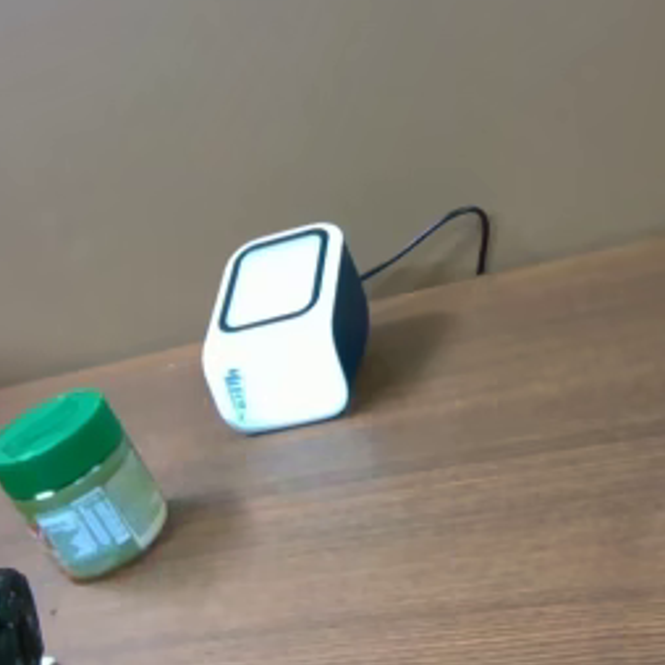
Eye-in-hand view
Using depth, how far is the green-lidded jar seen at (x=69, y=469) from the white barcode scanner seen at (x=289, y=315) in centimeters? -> 15.4 centimetres
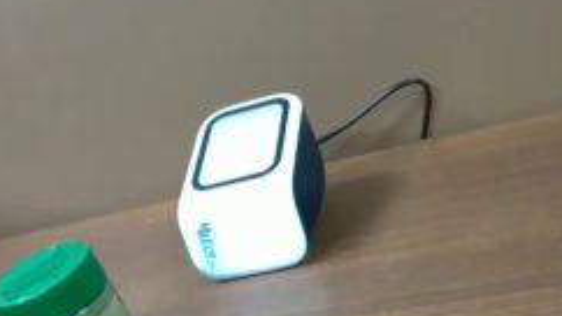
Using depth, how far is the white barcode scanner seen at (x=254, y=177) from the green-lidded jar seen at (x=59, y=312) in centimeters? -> 15.2 centimetres
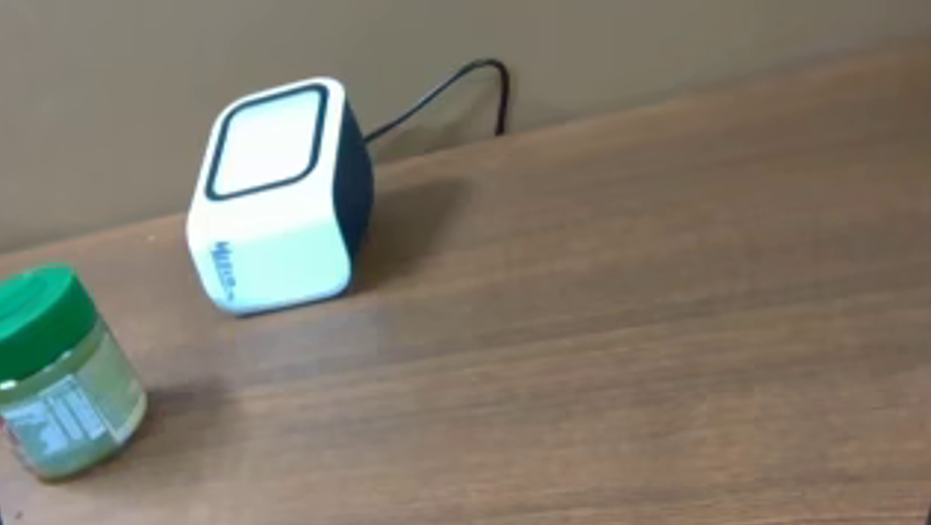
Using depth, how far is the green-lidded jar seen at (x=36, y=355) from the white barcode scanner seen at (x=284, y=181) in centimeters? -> 15.4 centimetres
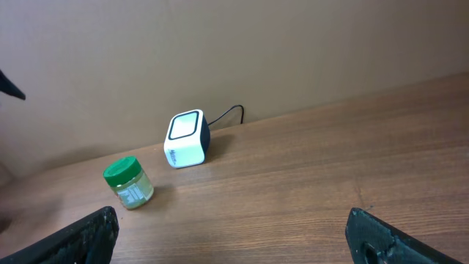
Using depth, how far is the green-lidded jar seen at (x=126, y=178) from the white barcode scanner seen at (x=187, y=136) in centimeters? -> 15.2 centimetres
